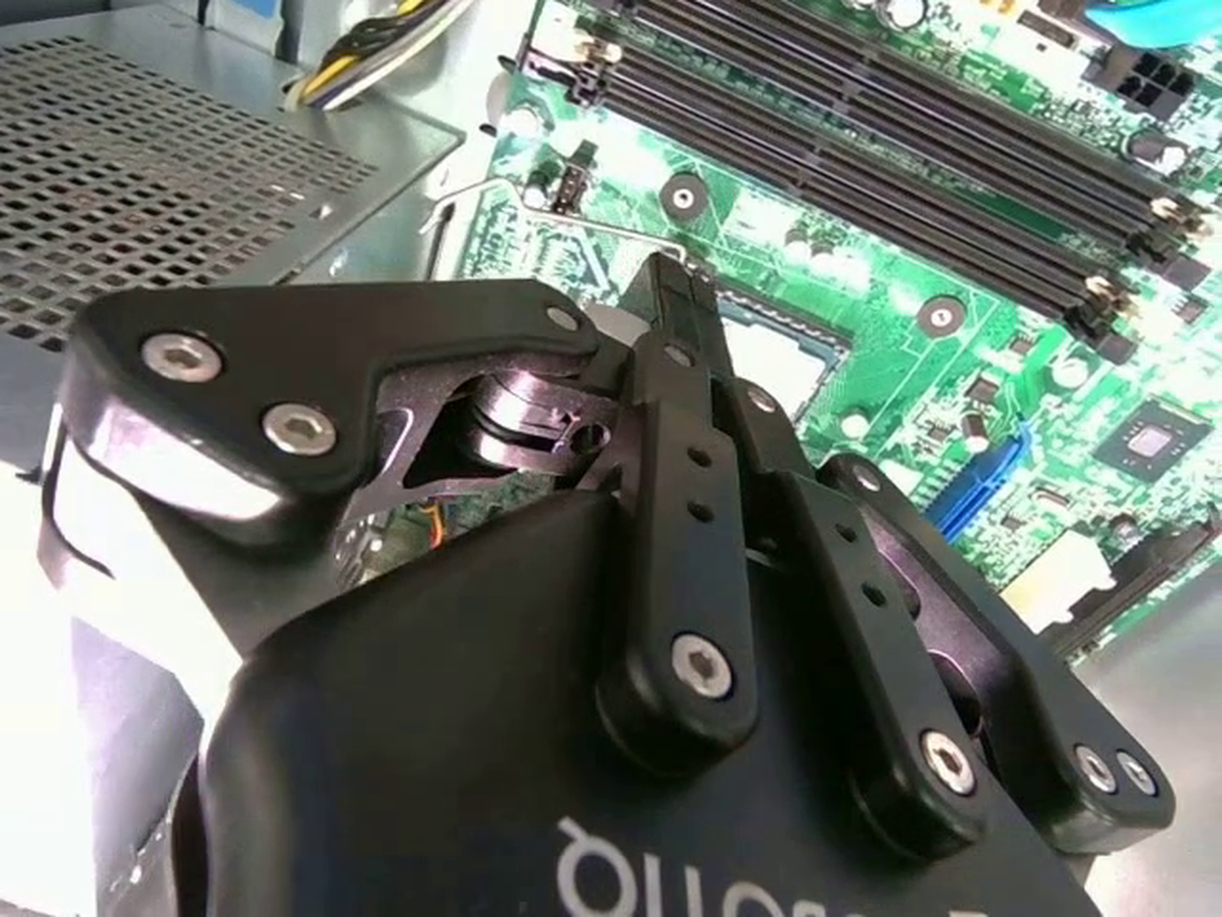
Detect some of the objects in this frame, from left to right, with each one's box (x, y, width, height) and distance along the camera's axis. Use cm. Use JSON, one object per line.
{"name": "perforated metal box", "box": [0, 8, 456, 452], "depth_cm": 14.1}
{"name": "yellow black cable bundle", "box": [288, 0, 184, 111], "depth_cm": 16.8}
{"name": "green motherboard", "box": [460, 0, 762, 657], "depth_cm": 21.0}
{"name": "blue cable connector", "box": [926, 422, 107, 121], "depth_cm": 22.4}

